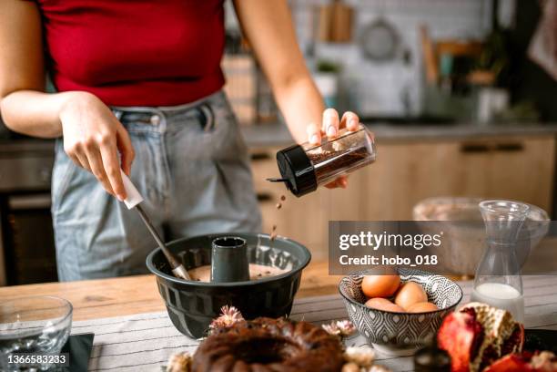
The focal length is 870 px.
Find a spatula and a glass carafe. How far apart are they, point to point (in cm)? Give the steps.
Spatula: at (135, 204), depth ≈ 121.1 cm
Glass carafe: at (501, 257), depth ≈ 115.1 cm
Gap across the image ≈ 50.1 cm
Depth gap = 121.1 - 115.1 = 6.0 cm
Total distance = sqrt(gap across the image^2 + depth gap^2) = sqrt(50.1^2 + 6.0^2) = 50.5 cm
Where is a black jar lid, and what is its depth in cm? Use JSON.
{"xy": [297, 170], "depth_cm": 118.7}
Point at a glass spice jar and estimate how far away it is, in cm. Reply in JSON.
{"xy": [325, 160], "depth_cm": 123.0}
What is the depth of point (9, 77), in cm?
139.2
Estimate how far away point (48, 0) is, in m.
1.42
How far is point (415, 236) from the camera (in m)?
1.17
